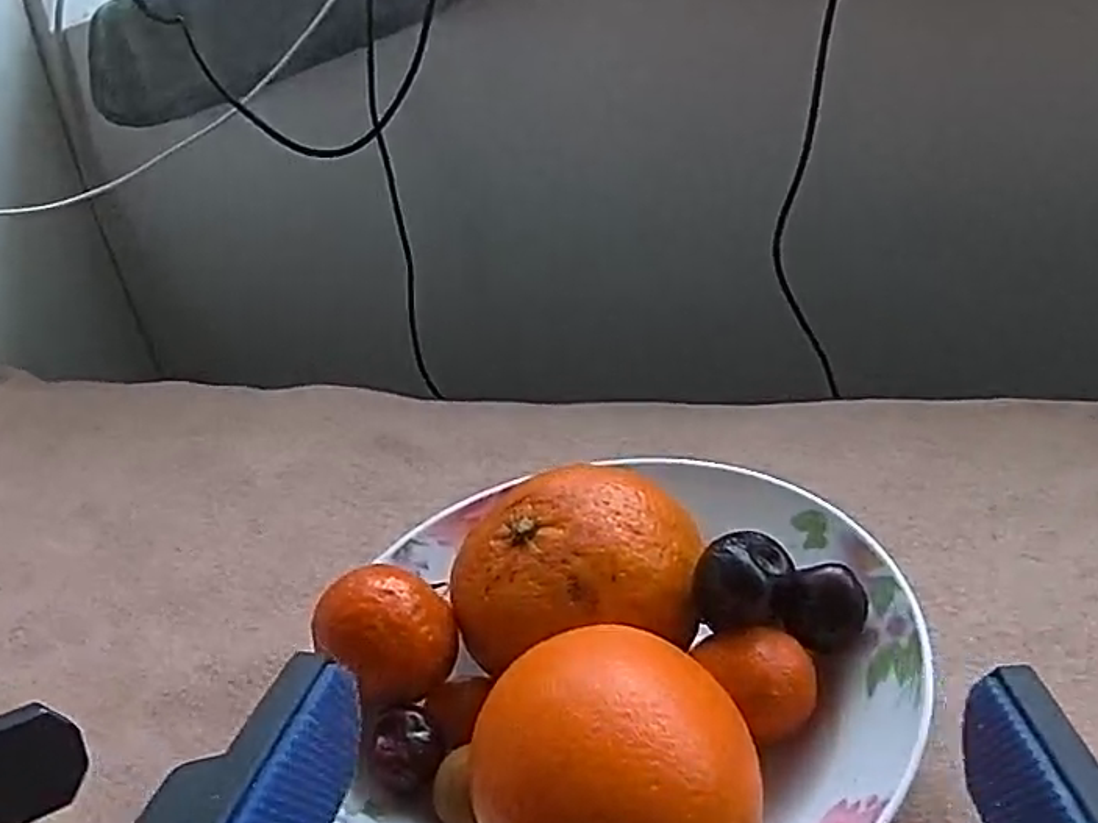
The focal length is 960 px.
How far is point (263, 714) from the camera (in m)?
0.099
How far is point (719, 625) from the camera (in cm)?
25.5
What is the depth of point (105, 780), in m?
0.271
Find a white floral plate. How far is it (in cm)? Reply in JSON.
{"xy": [842, 776], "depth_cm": 22.7}
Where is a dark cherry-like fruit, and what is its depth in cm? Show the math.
Location: (737, 580)
Edges: (717, 629), (763, 533)
Span in the image = sqrt((763 - 717)**2 + (629 - 533)**2) = 106 px
True span ~ 2.9 cm
Depth = focal length * true span / span in the image = 960 * 2.9 / 106 = 26.3 cm
